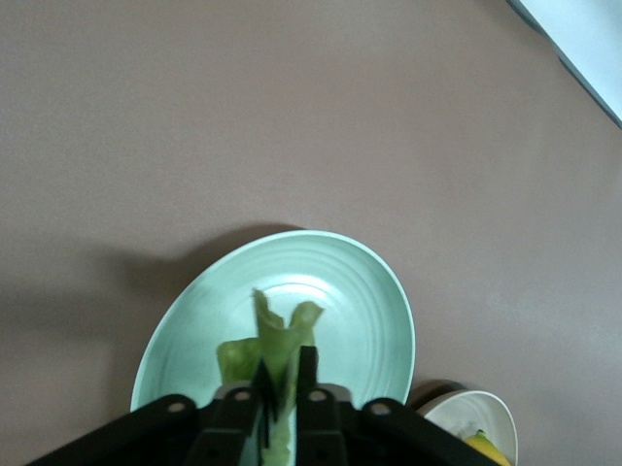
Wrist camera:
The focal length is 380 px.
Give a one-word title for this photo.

Serving

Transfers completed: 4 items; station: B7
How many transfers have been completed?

4 items

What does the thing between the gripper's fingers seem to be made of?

It looks like a leafy green vegetable, or a soft imitation of one.

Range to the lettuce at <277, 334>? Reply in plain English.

The lettuce at <277, 334> sits about 13.9 centimeters away.

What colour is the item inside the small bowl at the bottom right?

Yellow with some green

